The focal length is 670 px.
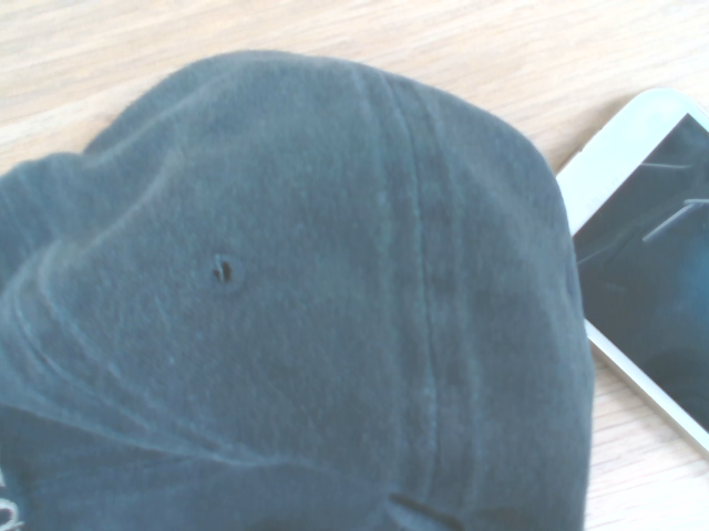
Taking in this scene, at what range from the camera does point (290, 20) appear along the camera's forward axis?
0.596ft

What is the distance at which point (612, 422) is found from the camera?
0.177 metres

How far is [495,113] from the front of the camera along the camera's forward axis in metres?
0.182

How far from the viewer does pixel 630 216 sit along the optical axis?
0.176 meters

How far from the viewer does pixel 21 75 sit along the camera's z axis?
18.0 cm

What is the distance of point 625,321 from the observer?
0.173 metres

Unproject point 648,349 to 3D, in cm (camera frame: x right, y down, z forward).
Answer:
(7.4, 2.3, 17.2)

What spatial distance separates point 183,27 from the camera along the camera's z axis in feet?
0.594

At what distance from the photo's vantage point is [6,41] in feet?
0.590

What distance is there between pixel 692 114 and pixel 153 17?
14.5 cm

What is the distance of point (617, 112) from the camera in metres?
0.177

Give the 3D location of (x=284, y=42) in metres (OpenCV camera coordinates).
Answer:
(-0.019, -0.058, 0.181)

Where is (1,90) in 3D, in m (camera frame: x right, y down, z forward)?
(-0.094, -0.045, 0.179)

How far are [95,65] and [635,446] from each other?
174mm

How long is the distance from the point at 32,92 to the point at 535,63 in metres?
0.134

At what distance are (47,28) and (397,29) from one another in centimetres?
9.3

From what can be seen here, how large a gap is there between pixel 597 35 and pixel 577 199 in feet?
0.153
